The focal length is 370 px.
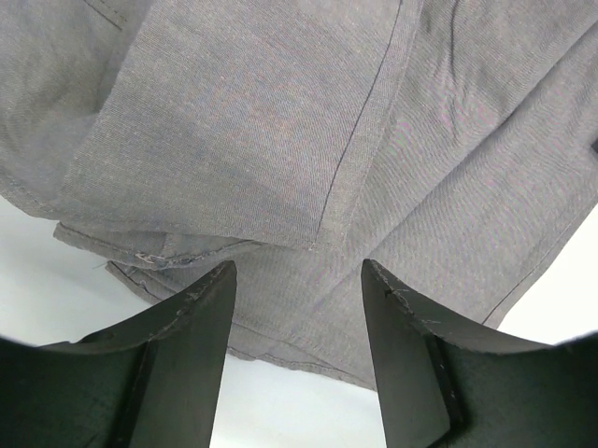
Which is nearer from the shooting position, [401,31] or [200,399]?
[200,399]

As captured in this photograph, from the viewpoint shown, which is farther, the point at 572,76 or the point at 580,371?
the point at 572,76

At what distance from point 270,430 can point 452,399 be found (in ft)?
0.72

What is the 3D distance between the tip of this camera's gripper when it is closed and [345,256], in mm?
75

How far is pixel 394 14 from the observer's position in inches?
7.54

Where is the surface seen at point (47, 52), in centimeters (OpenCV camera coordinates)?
(-12.4, -8.2, 17.7)

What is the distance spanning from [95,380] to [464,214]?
0.21m

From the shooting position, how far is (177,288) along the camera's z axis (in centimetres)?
21.1

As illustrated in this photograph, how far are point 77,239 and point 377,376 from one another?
13.9cm

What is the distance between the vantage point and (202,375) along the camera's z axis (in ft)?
0.32

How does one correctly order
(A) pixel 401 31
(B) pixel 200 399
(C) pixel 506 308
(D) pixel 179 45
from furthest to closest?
(C) pixel 506 308
(A) pixel 401 31
(D) pixel 179 45
(B) pixel 200 399

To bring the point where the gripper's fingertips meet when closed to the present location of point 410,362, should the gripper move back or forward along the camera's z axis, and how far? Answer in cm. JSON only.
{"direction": "back", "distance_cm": 6.5}

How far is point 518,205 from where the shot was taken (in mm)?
222

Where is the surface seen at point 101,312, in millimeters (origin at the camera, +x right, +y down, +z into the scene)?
(-121, 56, 218)

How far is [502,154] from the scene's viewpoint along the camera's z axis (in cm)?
21.4

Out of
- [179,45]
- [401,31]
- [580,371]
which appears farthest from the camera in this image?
[401,31]

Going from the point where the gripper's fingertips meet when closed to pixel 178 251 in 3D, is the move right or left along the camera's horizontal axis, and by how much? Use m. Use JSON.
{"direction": "left", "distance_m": 0.053}

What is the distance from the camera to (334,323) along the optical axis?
22.9 centimetres

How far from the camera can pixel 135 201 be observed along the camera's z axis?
0.462 ft

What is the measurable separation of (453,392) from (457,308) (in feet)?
0.63

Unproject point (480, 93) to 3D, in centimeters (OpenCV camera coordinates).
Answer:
(10.3, -7.2, 20.6)

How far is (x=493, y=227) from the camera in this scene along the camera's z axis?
0.22m

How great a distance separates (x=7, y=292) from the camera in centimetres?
21.0

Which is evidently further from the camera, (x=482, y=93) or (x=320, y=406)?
(x=320, y=406)

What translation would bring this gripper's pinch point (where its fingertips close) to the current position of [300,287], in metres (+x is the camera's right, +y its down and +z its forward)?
(0.002, 0.023, 0.071)

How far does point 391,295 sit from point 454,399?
4.3 centimetres

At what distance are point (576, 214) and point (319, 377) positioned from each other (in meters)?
0.20
